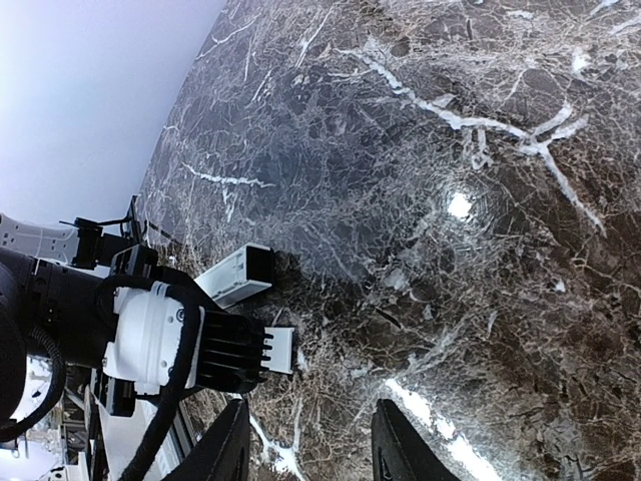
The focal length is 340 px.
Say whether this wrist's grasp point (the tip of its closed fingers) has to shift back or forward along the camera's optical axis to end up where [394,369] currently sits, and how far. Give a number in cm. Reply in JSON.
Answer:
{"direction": "forward", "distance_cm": 5.7}

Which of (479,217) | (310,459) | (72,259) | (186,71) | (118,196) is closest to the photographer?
(479,217)

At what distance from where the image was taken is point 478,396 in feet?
0.39

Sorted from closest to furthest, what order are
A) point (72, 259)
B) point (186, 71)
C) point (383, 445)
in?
1. point (383, 445)
2. point (72, 259)
3. point (186, 71)

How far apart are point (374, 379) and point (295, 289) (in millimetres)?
82

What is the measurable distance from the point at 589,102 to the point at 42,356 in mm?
286

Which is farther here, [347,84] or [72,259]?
[72,259]

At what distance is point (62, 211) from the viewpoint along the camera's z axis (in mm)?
659

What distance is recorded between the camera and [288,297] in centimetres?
22.2

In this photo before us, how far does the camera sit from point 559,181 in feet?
0.36

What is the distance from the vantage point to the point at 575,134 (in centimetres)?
10.6

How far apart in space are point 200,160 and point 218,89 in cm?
11.3

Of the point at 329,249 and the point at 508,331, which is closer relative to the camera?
the point at 508,331

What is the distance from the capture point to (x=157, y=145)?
0.67m

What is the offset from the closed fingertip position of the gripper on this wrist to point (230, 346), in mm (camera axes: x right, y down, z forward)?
(-33, -9, 40)

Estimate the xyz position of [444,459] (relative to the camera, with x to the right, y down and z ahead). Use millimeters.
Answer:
(57, 93, 119)

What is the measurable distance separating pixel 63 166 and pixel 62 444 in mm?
3032

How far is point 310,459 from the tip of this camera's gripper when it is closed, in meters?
0.11

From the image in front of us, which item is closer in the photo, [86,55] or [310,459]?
[310,459]

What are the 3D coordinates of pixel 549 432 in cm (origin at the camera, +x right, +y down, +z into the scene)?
(8.8, 7.0, 9.2)

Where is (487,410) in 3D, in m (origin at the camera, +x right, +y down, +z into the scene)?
(0.070, 0.067, 0.113)

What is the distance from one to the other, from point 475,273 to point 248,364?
0.334 feet

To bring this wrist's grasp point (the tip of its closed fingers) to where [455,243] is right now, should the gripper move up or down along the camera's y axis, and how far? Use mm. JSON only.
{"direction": "up", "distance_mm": 51}

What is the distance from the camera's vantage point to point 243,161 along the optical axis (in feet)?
1.04

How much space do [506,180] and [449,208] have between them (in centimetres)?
3.0

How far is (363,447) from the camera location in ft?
0.50

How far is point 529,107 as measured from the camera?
4.87 inches
